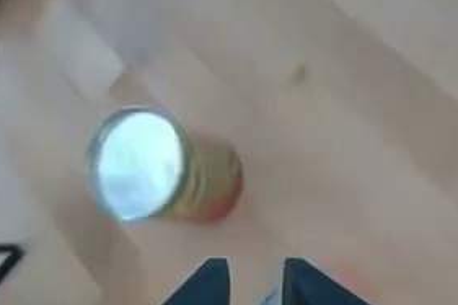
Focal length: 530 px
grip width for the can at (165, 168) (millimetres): 59
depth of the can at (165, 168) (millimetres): 301
